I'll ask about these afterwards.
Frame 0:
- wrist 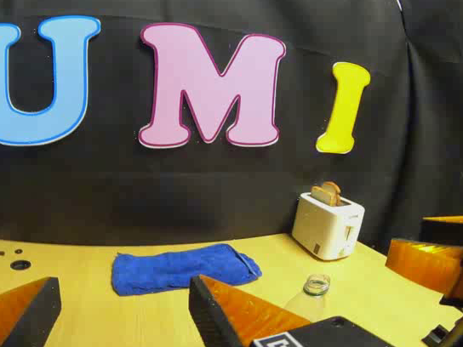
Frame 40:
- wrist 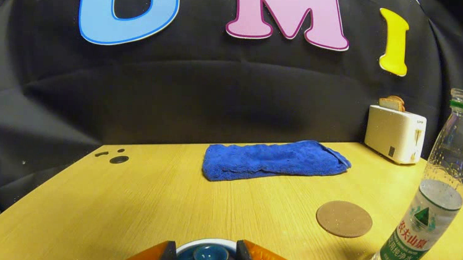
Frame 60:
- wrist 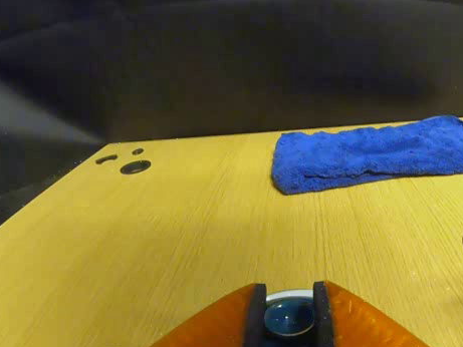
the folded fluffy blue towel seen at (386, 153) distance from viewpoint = 38.0 centimeters
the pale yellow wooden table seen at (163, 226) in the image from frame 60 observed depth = 35.2 centimeters
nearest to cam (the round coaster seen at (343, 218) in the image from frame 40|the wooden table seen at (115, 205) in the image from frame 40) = the round coaster
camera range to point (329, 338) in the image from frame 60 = 9.5 centimeters
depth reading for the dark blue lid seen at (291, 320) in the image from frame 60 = 12.4 centimeters
